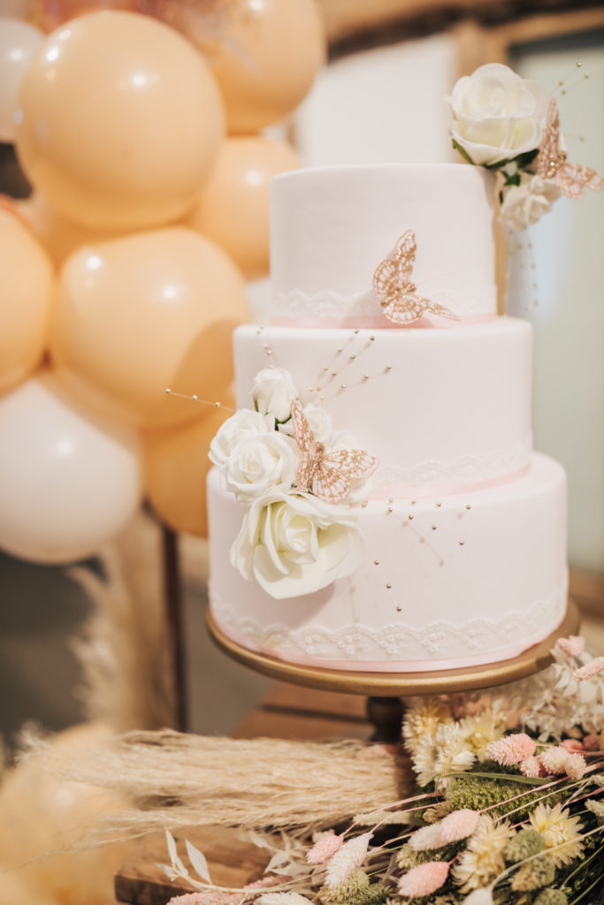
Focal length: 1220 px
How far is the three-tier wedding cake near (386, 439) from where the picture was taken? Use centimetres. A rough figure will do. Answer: 94 centimetres
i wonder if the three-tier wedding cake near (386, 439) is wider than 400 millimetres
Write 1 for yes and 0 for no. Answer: 0
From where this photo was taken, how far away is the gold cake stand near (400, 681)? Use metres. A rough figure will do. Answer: 0.92 metres
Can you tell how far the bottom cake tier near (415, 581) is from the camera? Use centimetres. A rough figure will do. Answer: 93 centimetres
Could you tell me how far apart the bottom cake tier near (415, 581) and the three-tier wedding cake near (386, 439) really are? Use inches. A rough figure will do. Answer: 4 inches
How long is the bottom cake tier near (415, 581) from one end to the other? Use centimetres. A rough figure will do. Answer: 27 centimetres
